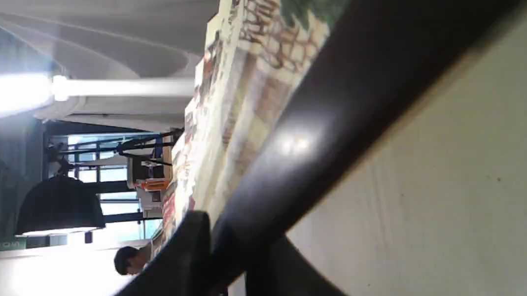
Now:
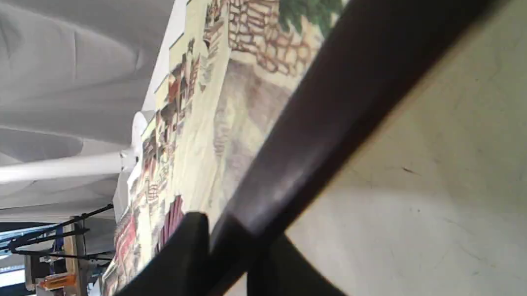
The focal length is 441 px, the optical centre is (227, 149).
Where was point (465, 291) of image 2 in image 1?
out of view
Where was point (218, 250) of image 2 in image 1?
on the gripper
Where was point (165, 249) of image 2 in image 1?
on the gripper
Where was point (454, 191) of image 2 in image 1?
out of view
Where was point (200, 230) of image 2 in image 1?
on the gripper
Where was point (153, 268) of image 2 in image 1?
on the gripper
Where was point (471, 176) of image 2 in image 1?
out of view
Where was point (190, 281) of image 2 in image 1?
on the gripper
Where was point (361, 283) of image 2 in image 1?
out of view
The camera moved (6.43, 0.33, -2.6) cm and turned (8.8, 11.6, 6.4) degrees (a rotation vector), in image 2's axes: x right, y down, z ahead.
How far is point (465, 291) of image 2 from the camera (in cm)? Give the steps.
Same point in image 1: out of view, so can't triangulate
Depth by eye ≈ 19.1 cm
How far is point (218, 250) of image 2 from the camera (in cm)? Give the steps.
Same point in image 1: it moves with the camera, so can't triangulate
Depth by eye ≈ 10.4 cm
